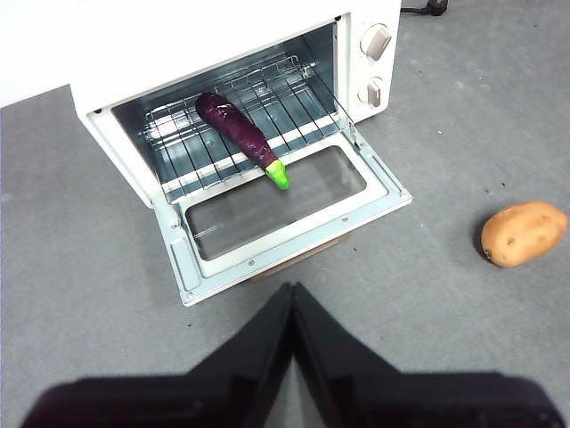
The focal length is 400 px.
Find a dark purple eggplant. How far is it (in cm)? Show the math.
Location: (238, 133)
Edges: (238, 146), (256, 126)
Size in the image = sqrt((256 - 238)**2 + (146 - 126)**2) = 27 px
Real size ~ 3.2 cm
Distance = focal length * real size / size in the image = 400 * 3.2 / 27 = 47.4 cm
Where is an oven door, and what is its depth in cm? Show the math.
Location: (303, 238)
Edges: (169, 253), (379, 157)
Size in the image = sqrt((379 - 169)**2 + (253 - 157)**2) = 231 px
Real size ~ 28.6 cm
Distance = focal length * real size / size in the image = 400 * 28.6 / 231 = 49.5 cm
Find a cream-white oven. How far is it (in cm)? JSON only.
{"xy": [214, 44], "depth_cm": 41.8}
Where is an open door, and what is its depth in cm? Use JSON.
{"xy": [275, 215], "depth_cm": 54.7}
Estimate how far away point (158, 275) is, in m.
0.519
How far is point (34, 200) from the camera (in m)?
0.609
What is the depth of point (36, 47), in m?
0.679
